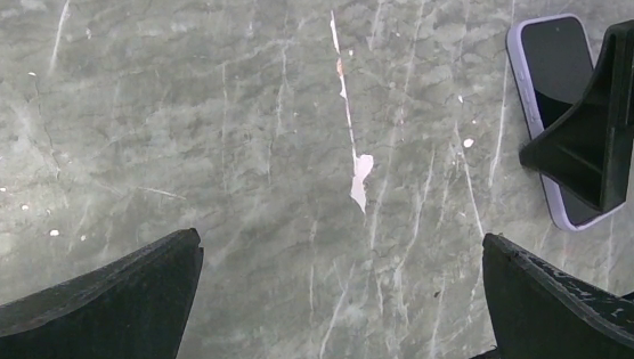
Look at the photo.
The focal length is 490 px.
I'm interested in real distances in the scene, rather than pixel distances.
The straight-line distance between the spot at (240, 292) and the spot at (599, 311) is 18.8 centimetres.
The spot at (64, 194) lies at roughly 22.0 centimetres from the camera.
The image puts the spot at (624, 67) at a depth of 22.5 centimetres.
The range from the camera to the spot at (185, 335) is 23.4 centimetres.
